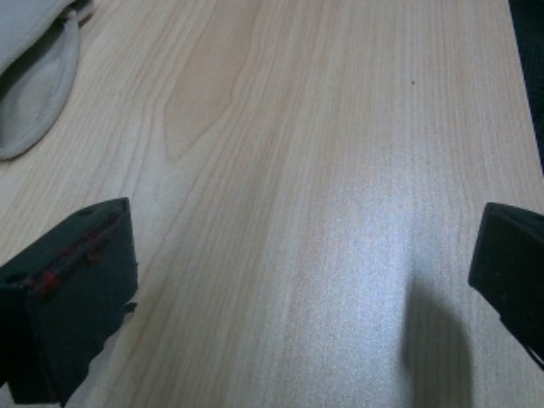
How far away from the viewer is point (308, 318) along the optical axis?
0.101 meters

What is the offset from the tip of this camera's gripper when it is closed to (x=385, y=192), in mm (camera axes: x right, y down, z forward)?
(29, -11, 9)

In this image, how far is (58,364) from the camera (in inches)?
2.41

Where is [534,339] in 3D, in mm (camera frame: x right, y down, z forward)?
(51, 26, 72)

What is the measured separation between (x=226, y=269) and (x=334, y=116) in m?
0.071

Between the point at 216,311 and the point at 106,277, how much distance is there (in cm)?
3.5

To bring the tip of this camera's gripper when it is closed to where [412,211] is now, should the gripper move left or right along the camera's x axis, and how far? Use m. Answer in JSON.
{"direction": "right", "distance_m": 0.037}

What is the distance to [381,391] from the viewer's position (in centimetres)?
9.3

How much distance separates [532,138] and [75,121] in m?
0.168

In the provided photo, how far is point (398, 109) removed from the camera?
142 mm

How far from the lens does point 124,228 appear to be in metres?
0.080

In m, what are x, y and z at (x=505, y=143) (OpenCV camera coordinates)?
(0.086, -0.022, 0.136)

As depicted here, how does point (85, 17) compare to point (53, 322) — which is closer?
point (53, 322)

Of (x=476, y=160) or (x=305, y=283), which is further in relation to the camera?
(x=476, y=160)

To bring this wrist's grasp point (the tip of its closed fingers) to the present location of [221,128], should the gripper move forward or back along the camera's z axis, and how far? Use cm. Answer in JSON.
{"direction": "forward", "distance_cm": 1.9}

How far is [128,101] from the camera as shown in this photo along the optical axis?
137 mm

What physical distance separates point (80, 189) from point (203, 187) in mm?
39

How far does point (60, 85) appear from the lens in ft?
0.451

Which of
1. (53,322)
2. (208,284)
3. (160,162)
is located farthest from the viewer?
(160,162)

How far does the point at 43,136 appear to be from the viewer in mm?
127

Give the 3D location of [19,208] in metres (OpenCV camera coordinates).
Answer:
(-0.078, 0.001, 0.112)

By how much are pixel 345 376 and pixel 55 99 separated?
0.441ft

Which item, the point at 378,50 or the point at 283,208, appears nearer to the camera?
the point at 283,208

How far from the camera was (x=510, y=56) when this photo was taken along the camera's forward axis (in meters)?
0.161

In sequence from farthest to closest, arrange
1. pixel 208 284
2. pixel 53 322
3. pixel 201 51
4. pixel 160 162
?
pixel 201 51 → pixel 160 162 → pixel 208 284 → pixel 53 322

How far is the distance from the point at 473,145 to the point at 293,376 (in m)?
0.103

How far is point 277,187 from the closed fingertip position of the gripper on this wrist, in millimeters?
16
